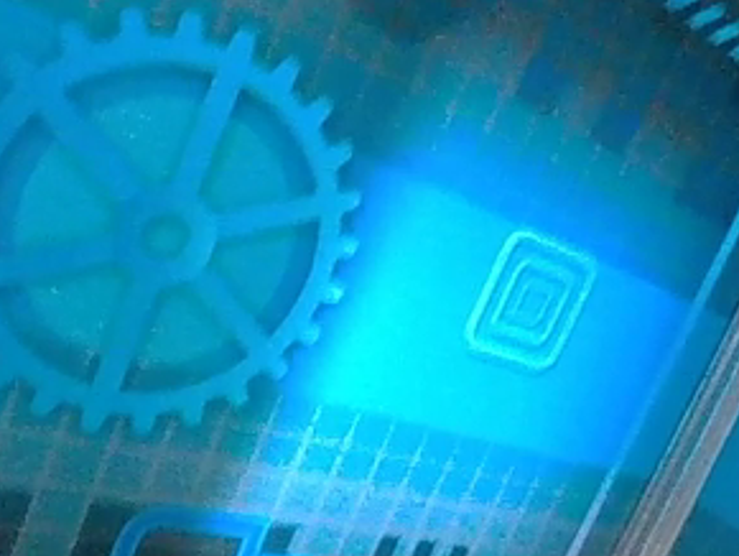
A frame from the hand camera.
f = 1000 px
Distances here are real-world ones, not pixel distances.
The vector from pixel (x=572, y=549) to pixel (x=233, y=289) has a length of 49.0cm.
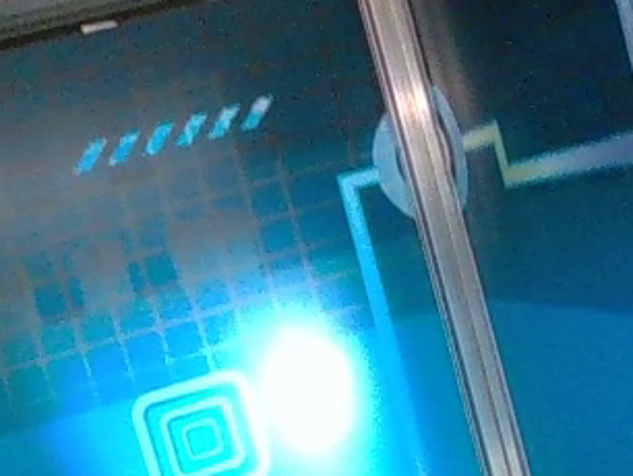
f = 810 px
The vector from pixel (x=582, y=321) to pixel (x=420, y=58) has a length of 28.9cm.
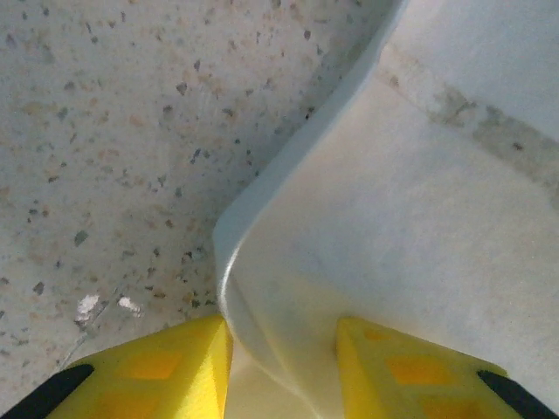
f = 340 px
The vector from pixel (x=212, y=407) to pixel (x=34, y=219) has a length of 6.7cm.
